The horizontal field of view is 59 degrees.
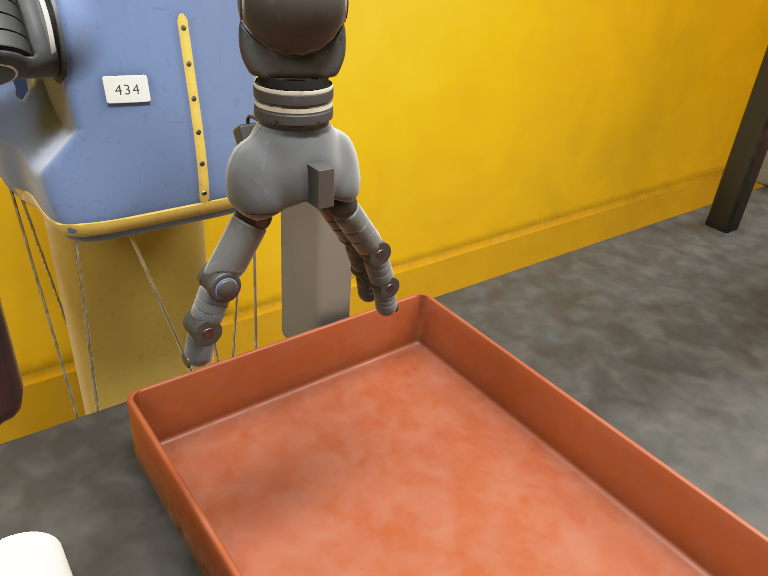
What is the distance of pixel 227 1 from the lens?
113.0 cm

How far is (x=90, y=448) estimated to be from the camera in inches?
34.45

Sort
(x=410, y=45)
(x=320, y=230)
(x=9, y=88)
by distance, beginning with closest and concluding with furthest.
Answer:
(x=320, y=230), (x=9, y=88), (x=410, y=45)

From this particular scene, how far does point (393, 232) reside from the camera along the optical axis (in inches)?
100.33

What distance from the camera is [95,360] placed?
1.51m

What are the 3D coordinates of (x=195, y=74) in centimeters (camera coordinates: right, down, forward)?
(-31.1, -35.3, 111.2)

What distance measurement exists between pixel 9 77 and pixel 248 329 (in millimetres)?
1371

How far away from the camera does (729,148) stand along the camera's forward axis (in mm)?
3818

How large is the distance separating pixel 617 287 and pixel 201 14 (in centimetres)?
91.4

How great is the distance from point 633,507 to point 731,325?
567 mm

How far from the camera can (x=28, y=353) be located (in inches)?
75.28

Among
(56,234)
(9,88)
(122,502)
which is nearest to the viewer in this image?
(122,502)

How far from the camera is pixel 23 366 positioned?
6.304 feet

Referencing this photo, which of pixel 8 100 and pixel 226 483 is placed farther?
pixel 8 100

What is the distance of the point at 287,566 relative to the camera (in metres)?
0.74

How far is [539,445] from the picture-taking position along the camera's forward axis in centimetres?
93.0

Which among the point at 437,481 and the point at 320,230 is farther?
the point at 320,230

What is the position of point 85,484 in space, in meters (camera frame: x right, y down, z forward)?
(-0.365, 0.241, 0.824)

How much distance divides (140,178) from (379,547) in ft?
2.32

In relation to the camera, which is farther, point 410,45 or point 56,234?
point 410,45

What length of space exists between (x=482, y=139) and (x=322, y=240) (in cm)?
181.1

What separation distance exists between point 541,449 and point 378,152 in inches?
62.23

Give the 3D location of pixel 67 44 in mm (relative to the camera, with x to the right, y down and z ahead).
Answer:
(-461, -354, 980)
